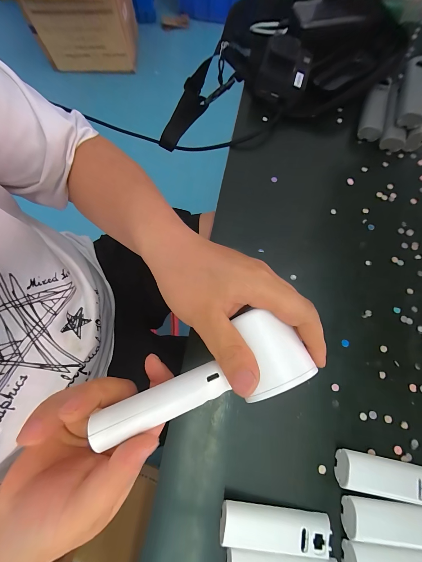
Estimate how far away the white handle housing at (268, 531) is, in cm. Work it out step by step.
Endpoints: (219, 525), (330, 541)
Real span ≈ 10.7 cm
Span in the image = sqrt((330 - 219)^2 + (541 - 525)^2) = 112 px
Focal length ≈ 230 px
Distance = focal length * real span / span in the image = 230 * 10.7 / 112 = 22.0 cm
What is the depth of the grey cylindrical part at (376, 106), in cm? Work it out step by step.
Endpoints: (385, 80), (372, 142)
Real span ≈ 9.3 cm
Span in the image = sqrt((385 - 372)^2 + (142 - 80)^2) = 63 px
Distance = focal length * real span / span in the image = 230 * 9.3 / 63 = 34.0 cm
